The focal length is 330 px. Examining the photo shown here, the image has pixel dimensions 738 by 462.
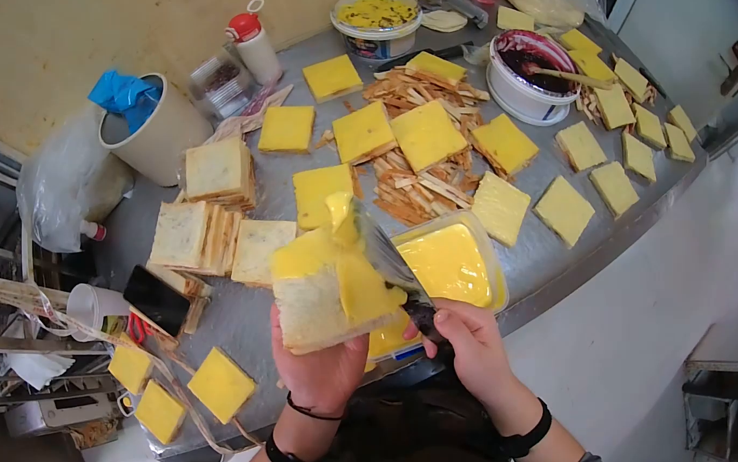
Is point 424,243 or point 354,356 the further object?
point 424,243

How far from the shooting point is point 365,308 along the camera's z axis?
27.0 cm

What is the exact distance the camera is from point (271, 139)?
0.62 m

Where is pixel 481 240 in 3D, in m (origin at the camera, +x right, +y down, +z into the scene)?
(0.181, 0.012, 0.513)

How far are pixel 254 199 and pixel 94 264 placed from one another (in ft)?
1.56

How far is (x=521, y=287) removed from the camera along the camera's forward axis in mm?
551

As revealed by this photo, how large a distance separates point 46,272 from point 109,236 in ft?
0.67

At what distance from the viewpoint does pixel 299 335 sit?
0.28m

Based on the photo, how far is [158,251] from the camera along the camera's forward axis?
18.85 inches

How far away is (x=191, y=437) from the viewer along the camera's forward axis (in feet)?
1.61

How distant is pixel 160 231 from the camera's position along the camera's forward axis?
1.596ft

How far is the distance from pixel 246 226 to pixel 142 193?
0.36 metres

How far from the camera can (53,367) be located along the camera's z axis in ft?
1.45

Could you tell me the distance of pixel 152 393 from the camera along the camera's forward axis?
1.658ft

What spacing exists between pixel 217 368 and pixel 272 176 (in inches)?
15.28

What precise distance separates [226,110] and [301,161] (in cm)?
24.8

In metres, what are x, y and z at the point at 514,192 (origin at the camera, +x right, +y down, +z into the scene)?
(0.269, -0.077, 0.573)

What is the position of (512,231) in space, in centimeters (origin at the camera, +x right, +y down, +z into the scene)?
(25.9, -0.5, 56.0)

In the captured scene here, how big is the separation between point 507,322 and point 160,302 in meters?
0.93
